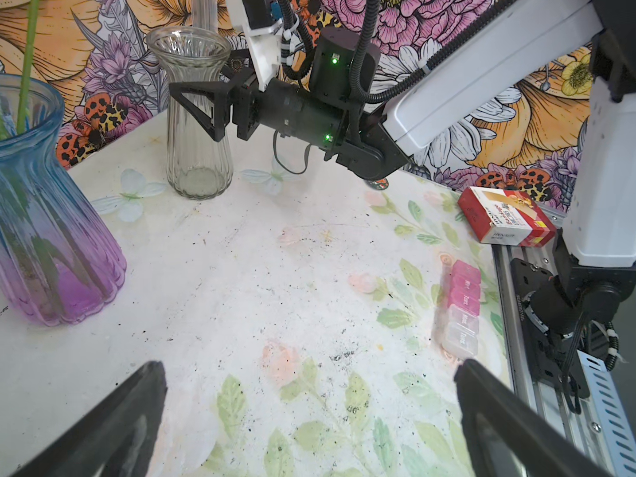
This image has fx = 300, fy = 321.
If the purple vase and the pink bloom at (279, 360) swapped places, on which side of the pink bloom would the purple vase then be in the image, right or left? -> right
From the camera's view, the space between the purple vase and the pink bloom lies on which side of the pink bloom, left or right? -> left
